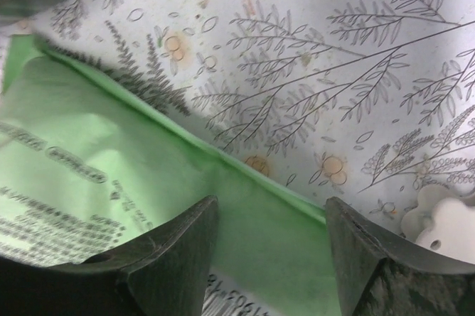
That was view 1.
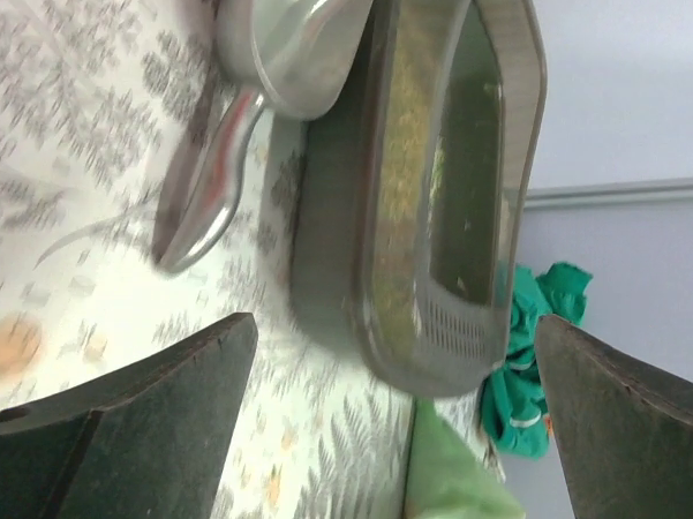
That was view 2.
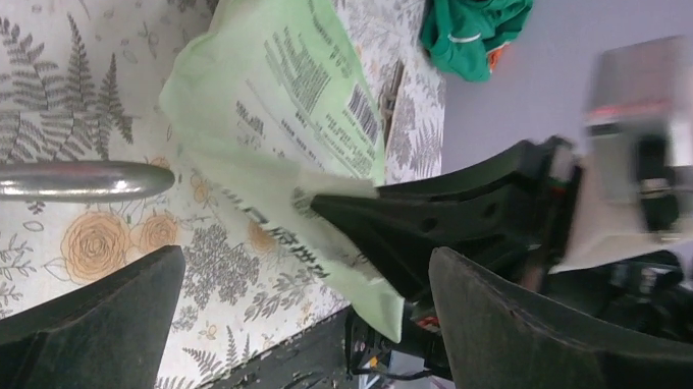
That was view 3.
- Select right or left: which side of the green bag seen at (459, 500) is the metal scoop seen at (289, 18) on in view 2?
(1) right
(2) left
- (2) left
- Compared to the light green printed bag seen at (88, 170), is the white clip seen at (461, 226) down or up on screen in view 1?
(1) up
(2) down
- (2) down
